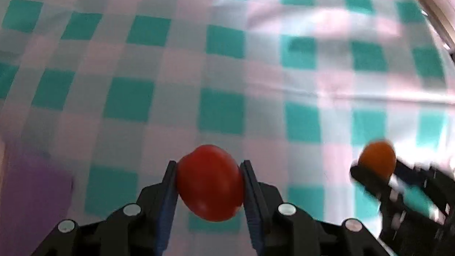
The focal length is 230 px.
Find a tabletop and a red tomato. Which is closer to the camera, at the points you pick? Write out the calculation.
Tabletop: pixel (212, 26), depth ≈ 32.1 cm
Red tomato: pixel (209, 187), depth ≈ 10.1 cm
Depths: 10.1 < 32.1
Closer to the camera: red tomato
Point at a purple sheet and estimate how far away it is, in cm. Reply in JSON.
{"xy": [29, 201], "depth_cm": 18.1}
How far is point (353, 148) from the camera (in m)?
0.277
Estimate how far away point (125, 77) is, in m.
0.266
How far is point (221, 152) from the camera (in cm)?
11.5
